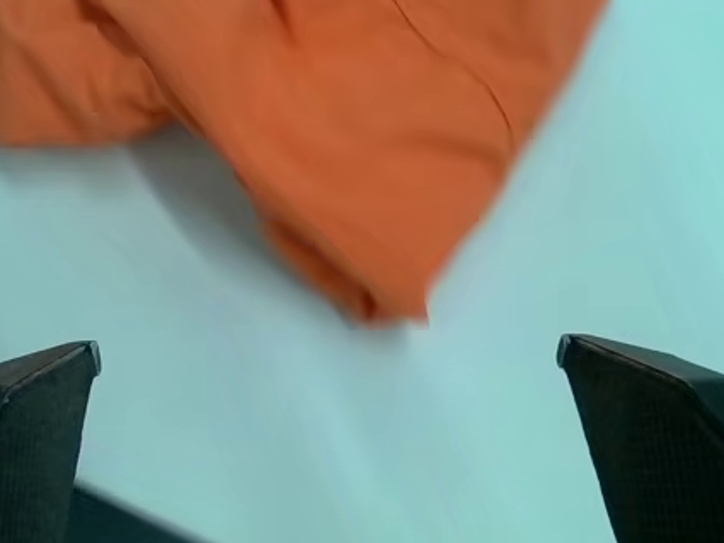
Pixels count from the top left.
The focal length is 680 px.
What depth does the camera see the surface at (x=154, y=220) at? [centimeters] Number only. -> 19.5
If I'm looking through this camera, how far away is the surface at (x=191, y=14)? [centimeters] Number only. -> 18.0
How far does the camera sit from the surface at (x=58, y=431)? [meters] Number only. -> 0.085
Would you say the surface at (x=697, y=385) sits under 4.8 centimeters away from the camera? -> no
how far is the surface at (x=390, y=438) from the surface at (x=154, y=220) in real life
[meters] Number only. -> 0.094
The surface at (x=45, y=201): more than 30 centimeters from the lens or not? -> no
